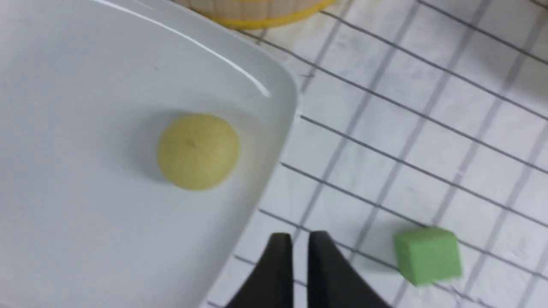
[request] Is the breadth of the green cube smaller than 0.03 m? Format: JSON
[reply] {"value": false}
[request] In this picture, how far from the camera is the green cube? Give it in meters. Format: JSON
[reply] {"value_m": 0.270}
